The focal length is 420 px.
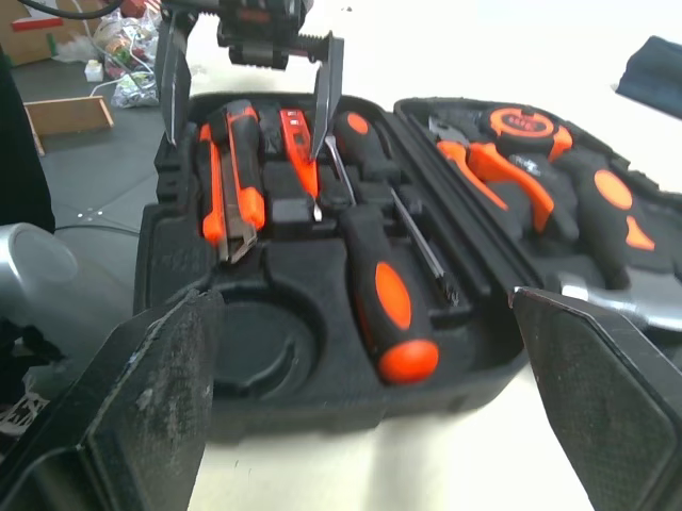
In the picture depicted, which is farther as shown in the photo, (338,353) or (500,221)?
(500,221)

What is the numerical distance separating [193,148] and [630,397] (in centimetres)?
24.2

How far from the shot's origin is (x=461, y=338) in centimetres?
17.1

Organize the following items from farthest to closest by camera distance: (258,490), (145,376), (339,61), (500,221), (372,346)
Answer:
1. (339,61)
2. (500,221)
3. (372,346)
4. (258,490)
5. (145,376)

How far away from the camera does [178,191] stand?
0.197 m

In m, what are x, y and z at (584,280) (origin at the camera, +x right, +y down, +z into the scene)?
(0.107, 0.011, 0.180)

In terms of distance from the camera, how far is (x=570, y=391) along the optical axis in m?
0.076

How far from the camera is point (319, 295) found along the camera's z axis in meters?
0.165

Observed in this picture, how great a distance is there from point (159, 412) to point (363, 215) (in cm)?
15.0

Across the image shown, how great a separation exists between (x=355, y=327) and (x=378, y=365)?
1.7 cm

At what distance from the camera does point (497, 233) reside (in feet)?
0.650

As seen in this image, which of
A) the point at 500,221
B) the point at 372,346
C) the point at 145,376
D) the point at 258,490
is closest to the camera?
the point at 145,376

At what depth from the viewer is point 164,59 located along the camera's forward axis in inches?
8.87

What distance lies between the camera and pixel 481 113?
0.331 m

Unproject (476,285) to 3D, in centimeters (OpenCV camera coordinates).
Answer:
(5.8, 1.3, 17.7)

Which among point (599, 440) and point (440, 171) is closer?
point (599, 440)

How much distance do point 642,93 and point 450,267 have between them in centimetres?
46.4

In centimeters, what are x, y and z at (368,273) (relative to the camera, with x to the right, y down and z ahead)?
(1.1, 0.7, 17.1)

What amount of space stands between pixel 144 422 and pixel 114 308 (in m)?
0.398

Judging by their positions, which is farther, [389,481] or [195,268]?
[195,268]

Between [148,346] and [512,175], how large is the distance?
23.9 cm

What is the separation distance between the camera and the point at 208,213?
0.200 metres

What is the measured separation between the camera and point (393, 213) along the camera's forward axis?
8.69 inches
